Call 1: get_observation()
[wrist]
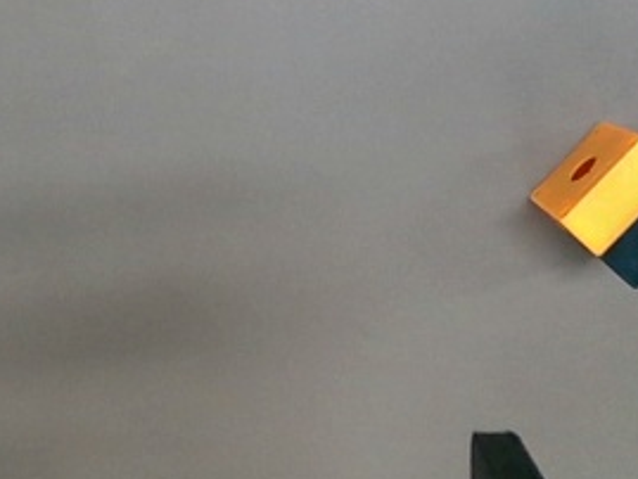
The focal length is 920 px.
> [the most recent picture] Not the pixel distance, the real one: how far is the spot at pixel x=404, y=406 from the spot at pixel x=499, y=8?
28.5cm
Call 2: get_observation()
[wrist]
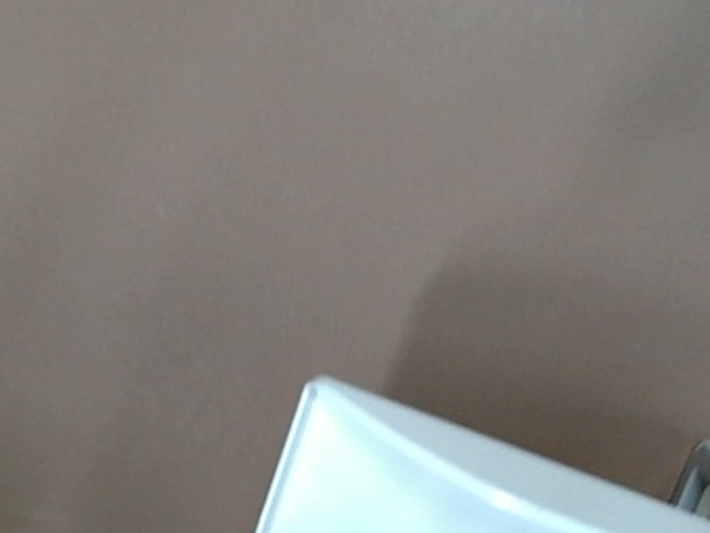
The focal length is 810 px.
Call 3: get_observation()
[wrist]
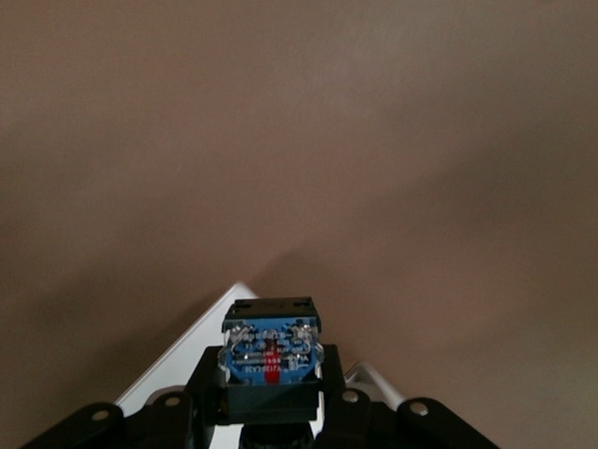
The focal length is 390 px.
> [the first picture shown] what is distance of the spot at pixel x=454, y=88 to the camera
61.5cm
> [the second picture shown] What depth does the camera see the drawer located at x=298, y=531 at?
31.6cm
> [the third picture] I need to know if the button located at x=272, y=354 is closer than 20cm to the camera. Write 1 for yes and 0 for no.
1
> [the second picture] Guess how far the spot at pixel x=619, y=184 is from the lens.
35.2cm
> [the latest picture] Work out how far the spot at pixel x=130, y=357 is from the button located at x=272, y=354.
29.4cm
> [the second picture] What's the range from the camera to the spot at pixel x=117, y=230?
38.8cm
